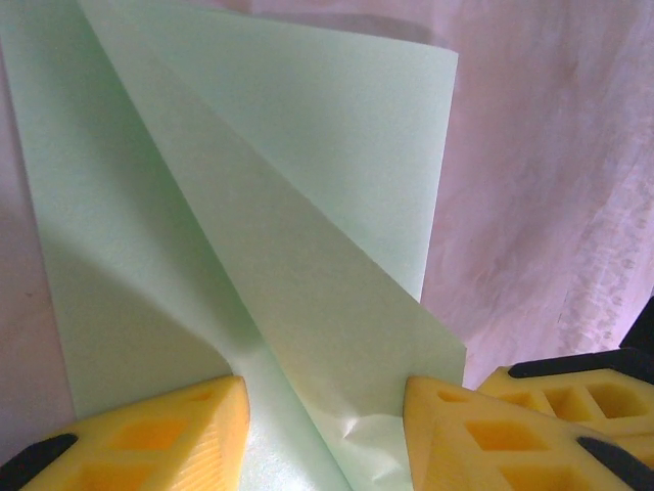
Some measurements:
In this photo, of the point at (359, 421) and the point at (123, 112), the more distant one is the point at (359, 421).
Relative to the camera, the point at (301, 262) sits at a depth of 0.08 meters.
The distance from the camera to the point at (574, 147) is 0.19 meters.
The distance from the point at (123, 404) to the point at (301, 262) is 0.04 meters.
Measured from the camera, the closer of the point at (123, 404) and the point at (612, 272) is the point at (123, 404).
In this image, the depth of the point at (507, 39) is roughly 0.12 meters.
